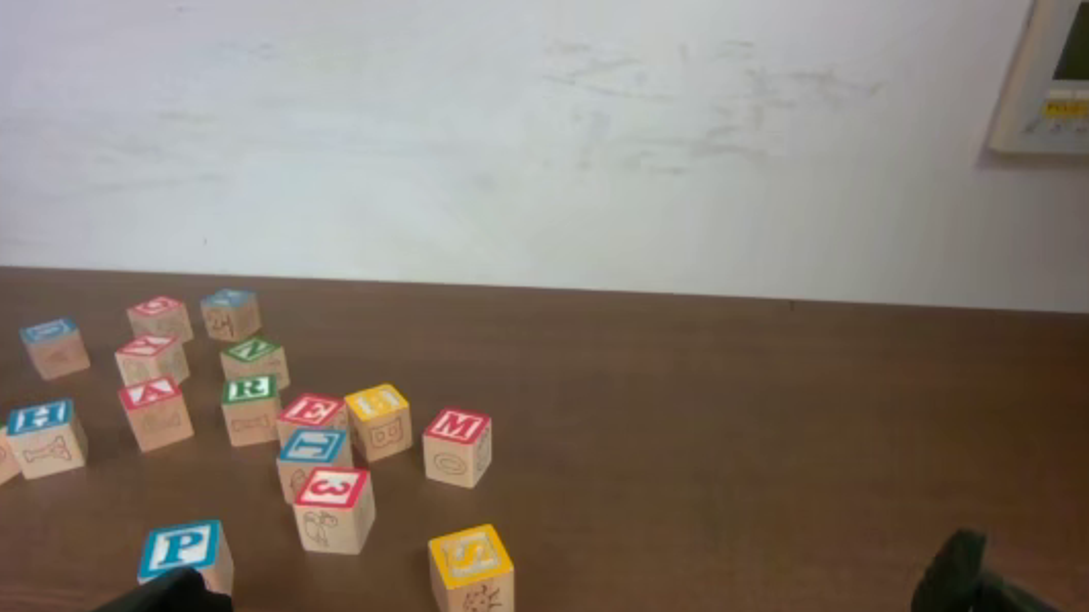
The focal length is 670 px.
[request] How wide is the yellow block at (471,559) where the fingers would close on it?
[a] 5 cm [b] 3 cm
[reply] [b]
